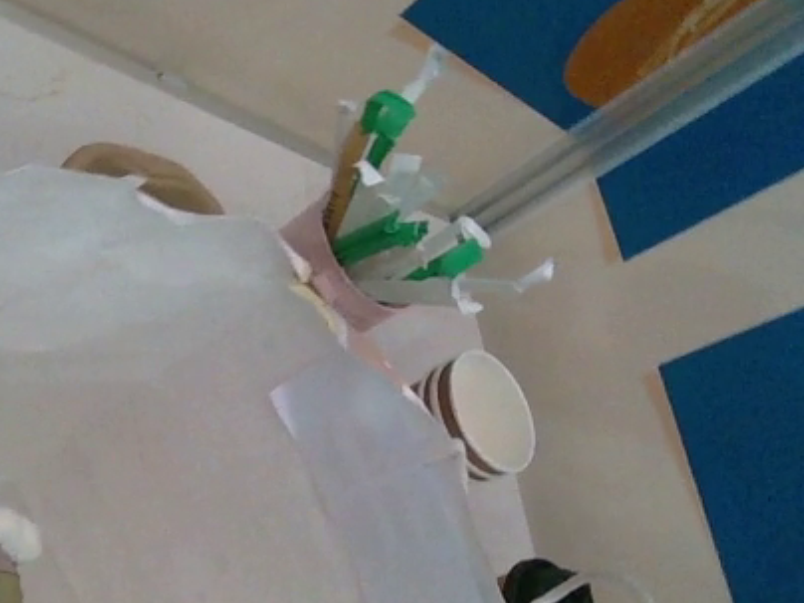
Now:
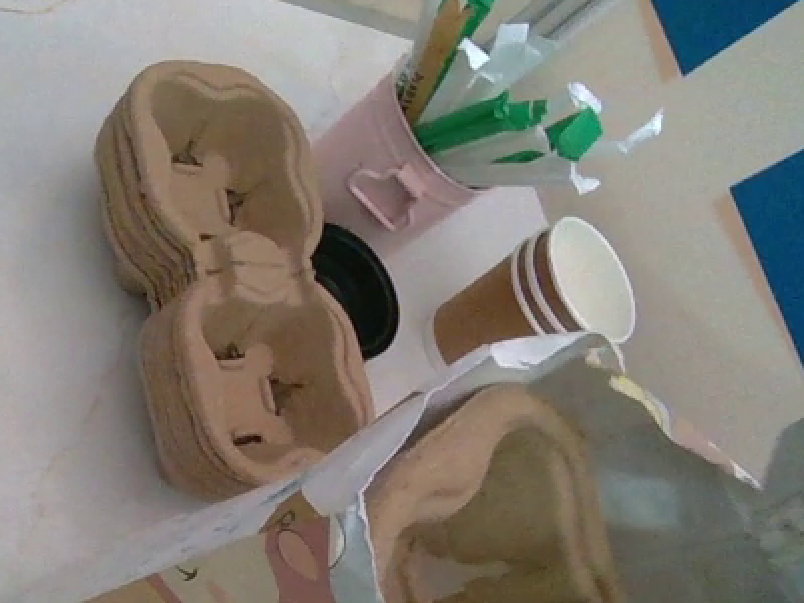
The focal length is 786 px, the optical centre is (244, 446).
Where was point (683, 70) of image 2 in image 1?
[624, 257]
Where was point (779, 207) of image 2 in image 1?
[703, 390]
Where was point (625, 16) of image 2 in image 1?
[579, 204]
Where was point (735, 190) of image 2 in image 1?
[663, 368]
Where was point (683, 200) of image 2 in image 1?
[617, 370]
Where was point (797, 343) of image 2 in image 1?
[709, 517]
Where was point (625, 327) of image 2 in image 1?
[520, 460]
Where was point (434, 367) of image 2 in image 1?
hidden
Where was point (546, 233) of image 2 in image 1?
[452, 362]
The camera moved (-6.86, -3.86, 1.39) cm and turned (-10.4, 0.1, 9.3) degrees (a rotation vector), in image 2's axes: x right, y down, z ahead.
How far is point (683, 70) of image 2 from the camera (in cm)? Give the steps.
Match in image 1: (624, 257)
Lens distortion: small
Without the rotation = (624, 257) rotated by (10.4, -0.1, -9.3) degrees = (599, 33)
Shift in x = 599 - 683 = -84 px
Pixels from centre = 599 - 244 = 355 px
Depth = (focal length * move right - pixels from centre * move ahead) / shift = (786 * (-6.86) - 355 * 1.39) / (-84) = (-5391.96 - 493.45) / (-84) = -5885.41 / (-84) = 70.1 cm
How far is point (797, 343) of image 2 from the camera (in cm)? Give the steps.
Match in image 1: (709, 517)
Lens distortion: small
Without the rotation = (709, 517) rotated by (10.4, -0.1, -9.3) degrees = (705, 298)
Shift in x = 705 - 797 = -92 px
Pixels from centre = 705 - 244 = 461 px
Depth = (focal length * move right - pixels from centre * move ahead) / shift = (786 * (-6.86) - 461 * 1.39) / (-92) = (-5391.96 - 640.79) / (-92) = -6032.75 / (-92) = 65.6 cm
